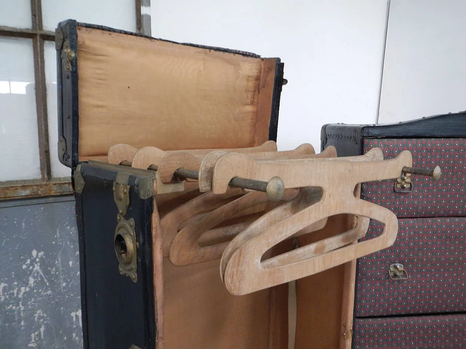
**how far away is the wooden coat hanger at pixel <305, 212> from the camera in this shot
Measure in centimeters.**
100.9 cm

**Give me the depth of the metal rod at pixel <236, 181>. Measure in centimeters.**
91.7 cm

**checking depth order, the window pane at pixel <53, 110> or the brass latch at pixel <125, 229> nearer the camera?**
the brass latch

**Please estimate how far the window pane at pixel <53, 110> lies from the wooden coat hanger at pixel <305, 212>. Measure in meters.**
0.905 m

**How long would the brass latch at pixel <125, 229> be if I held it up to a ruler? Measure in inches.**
7.9 in

